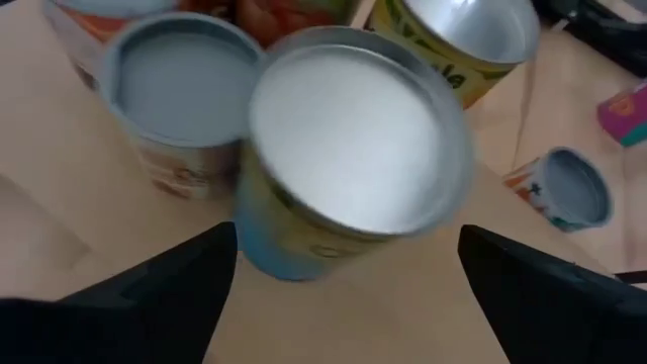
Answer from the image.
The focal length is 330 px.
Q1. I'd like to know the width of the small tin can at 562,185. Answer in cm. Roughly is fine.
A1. To fit around the small tin can at 562,185, the fingers should spread 7cm.

